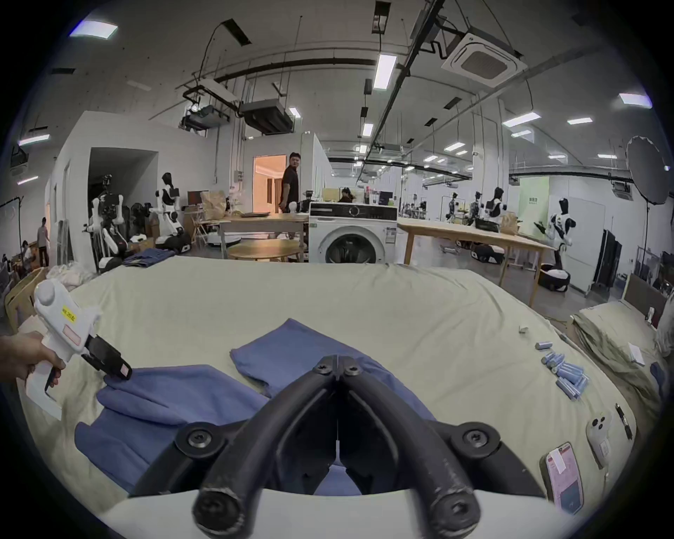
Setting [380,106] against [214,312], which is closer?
[214,312]

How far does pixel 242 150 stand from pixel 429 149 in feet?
24.070

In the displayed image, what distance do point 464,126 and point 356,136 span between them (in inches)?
178.55

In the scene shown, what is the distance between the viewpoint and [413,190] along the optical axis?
23.076 ft

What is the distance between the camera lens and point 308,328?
424mm

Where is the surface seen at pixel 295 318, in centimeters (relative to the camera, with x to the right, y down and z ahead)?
(-10.1, 12.0, 46.9)

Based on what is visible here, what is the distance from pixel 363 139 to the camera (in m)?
7.326

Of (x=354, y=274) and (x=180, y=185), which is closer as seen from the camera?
(x=354, y=274)

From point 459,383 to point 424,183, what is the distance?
8343 millimetres

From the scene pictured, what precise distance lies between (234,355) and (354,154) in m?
9.203

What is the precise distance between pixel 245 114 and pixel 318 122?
4409 millimetres

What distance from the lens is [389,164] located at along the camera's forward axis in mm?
7036

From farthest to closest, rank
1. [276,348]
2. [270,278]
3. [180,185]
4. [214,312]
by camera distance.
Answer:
[180,185] → [270,278] → [214,312] → [276,348]

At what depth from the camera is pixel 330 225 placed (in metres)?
1.277

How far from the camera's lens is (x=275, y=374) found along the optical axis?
0.280 metres

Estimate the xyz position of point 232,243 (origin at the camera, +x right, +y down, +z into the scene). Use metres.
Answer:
(-2.078, -0.525, 3.630)

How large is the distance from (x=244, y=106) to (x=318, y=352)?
603.6 centimetres

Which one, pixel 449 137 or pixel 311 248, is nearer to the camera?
pixel 311 248

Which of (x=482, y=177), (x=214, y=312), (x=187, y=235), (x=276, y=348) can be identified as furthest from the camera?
(x=482, y=177)

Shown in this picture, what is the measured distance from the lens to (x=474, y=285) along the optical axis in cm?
69.4

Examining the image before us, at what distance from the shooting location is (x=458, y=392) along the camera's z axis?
255 millimetres

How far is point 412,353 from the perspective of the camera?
14.09 inches

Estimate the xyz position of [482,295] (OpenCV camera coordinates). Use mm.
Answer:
(538, 95, 610)
